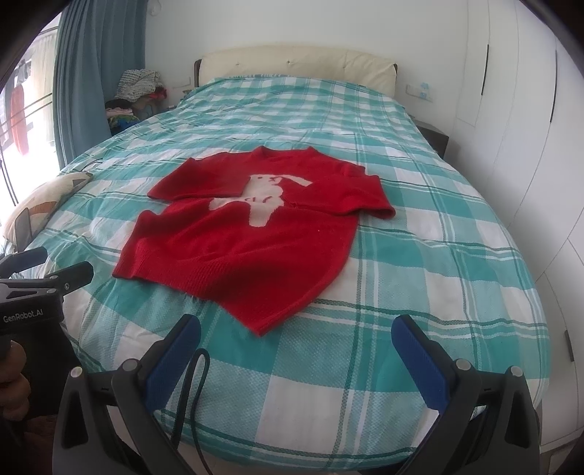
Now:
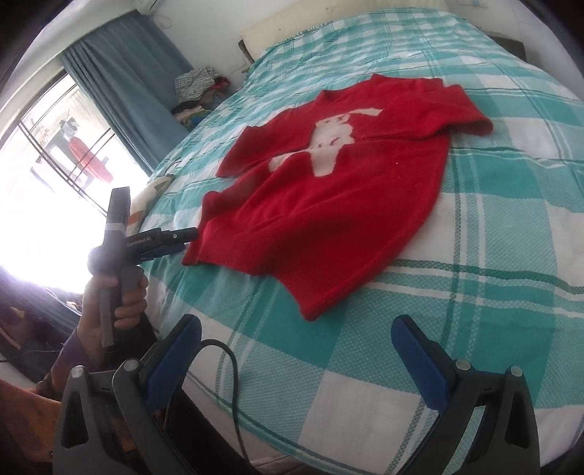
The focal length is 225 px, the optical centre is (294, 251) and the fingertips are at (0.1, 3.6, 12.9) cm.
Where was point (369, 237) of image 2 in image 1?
[299, 281]
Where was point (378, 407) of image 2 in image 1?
[316, 401]
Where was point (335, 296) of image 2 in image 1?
[277, 320]
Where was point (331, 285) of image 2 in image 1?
[271, 312]
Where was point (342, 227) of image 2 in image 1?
[278, 271]
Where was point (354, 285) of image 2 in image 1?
[290, 314]
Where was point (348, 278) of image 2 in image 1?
[286, 307]
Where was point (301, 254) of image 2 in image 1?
[244, 287]
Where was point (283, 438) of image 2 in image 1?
[239, 439]
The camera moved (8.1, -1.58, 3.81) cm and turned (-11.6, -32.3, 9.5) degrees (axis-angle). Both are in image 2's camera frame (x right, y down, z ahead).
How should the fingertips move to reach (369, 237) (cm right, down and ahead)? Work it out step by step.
In image 1: (299, 281)
Lens distortion: small
Corrected for the turn = (299, 281) rotated by (11.6, 32.3, -9.5) degrees = (445, 222)
Disparity in x = 445 - 369 = 76 px
Pixels from centre = 445 - 294 = 151 px
Depth = (focal length × move right - pixels from centre × move ahead) / disparity = (225 × 8.1 - 151 × 3.81) / 76 = (1822.5 - 575.31) / 76 = 1247.19 / 76 = 16.4 cm
Right of the camera ≈ 5.7 cm
Down from the camera ≈ -1.1 cm
From the fingertips = (right, down, depth) - fingertips = (5.7, -1.1, 16.4) - (0.1, 3.6, 12.9) = (5.6, -4.7, 3.5) cm
Would closing now pinch that exact spot? no
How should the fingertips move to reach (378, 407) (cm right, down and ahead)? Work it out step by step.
In image 1: (316, 401)
Lens distortion: too large to triangulate
Depth ≈ 11.9 cm
Right of the camera ≈ 5.7 cm
Down from the camera ≈ 10.7 cm
From the fingertips = (right, down, depth) - fingertips = (5.7, 10.7, 11.9) - (0.1, 3.6, 12.9) = (5.6, 7.1, -1.0) cm
Would closing now pinch that exact spot? no
